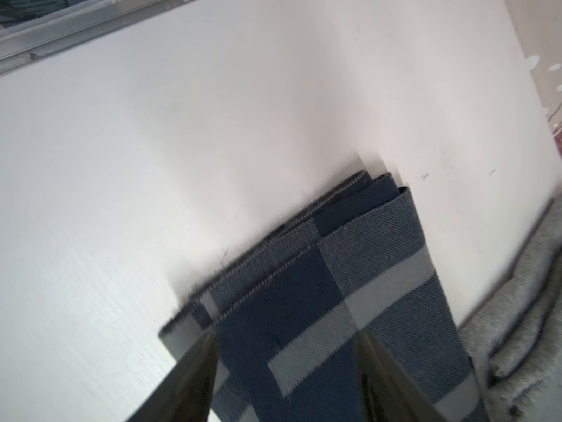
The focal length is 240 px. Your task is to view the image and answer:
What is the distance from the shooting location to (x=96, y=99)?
0.558ft

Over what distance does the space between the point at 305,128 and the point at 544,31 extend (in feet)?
1.33

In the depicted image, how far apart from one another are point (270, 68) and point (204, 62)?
0.06 meters

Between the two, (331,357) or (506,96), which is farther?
(506,96)

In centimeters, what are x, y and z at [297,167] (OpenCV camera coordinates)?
(1.5, -3.7, 21.6)

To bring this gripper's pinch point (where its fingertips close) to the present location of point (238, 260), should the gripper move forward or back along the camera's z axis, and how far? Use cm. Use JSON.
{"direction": "forward", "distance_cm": 10.3}

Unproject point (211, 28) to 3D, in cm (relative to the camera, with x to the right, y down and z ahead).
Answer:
(-5.7, -14.1, 19.4)

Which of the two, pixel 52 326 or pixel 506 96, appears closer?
pixel 52 326

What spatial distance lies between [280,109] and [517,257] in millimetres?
366

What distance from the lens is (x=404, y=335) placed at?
22.0 centimetres

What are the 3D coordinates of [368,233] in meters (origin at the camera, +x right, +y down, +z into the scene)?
(0.079, 0.019, 0.211)

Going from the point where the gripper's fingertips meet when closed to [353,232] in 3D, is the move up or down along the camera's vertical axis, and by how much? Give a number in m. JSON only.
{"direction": "up", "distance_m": 0.031}

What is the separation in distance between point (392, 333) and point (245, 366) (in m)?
0.14

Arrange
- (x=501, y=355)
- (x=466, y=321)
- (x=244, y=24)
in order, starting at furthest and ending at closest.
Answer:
1. (x=466, y=321)
2. (x=501, y=355)
3. (x=244, y=24)

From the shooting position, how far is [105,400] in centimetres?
17.1

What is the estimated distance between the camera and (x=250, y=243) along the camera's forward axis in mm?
203

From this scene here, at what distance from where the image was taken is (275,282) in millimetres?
186

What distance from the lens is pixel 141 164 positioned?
0.18m

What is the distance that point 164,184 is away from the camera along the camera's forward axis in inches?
7.19

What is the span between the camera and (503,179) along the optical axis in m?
0.30

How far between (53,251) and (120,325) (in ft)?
0.21

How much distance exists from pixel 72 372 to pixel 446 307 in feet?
1.03

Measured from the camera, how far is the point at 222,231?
0.20 metres

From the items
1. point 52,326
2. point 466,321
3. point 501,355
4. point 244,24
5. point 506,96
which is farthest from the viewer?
point 506,96

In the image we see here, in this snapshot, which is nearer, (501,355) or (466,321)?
(501,355)

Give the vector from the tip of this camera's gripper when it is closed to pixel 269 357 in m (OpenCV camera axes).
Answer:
(-0.012, 0.056, 0.088)

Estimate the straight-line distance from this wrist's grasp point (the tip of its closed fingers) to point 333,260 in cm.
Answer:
11.2
